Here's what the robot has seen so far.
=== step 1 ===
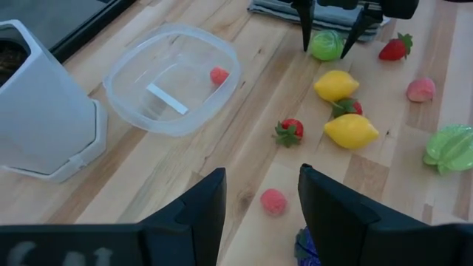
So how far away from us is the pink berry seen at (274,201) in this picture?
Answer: 264 mm
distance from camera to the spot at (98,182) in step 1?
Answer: 306 mm
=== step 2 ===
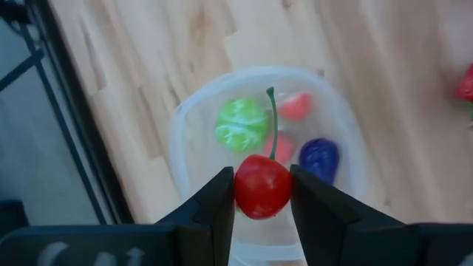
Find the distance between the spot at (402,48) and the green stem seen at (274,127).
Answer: 126 mm
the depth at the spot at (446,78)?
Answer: 190 mm
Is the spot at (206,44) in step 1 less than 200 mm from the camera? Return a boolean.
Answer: False
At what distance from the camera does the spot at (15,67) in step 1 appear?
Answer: 241 mm
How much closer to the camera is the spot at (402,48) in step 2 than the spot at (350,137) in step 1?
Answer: 89 mm
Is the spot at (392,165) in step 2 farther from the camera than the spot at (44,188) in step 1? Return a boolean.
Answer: False
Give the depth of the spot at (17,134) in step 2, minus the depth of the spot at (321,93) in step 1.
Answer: 1626 mm
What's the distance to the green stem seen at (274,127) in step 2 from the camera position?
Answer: 230 mm
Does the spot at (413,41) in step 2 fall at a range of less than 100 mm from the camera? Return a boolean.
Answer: False
